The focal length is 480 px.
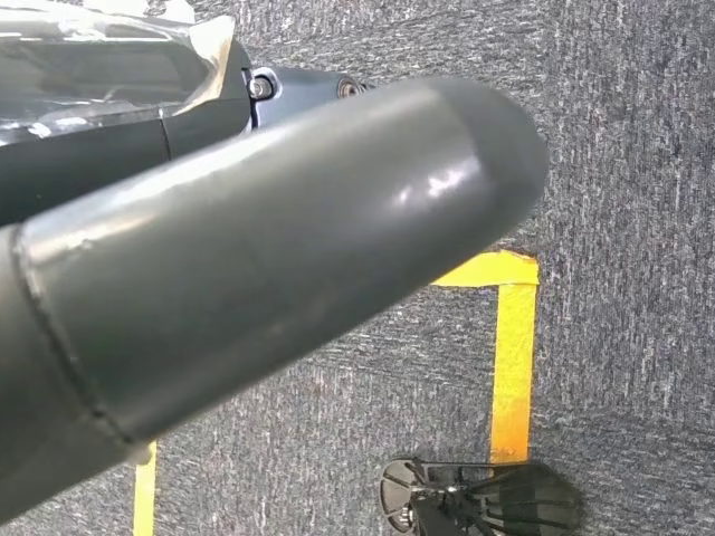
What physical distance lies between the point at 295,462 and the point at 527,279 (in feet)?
1.383

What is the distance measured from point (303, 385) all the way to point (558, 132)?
0.487m

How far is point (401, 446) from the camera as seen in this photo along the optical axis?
0.662m

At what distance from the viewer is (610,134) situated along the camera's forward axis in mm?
602

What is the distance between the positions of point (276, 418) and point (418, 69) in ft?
1.783

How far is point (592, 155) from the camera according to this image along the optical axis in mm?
607

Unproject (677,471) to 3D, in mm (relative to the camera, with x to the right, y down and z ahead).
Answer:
(369, 236, 569)

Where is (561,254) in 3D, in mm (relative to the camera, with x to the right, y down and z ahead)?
(253, -17, 613)

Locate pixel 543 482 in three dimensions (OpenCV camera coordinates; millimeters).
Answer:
(228, 265, 598)

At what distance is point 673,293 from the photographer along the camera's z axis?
57.8 centimetres

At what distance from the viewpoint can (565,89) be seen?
618 millimetres

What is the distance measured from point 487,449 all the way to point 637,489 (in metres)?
0.172

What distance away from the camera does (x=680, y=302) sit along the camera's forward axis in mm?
575

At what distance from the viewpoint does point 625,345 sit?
58.9cm

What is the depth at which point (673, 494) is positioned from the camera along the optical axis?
0.569 metres

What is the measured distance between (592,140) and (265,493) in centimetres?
66.9

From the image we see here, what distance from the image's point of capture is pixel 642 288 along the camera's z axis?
1.925ft

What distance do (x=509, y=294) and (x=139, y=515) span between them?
0.707 metres
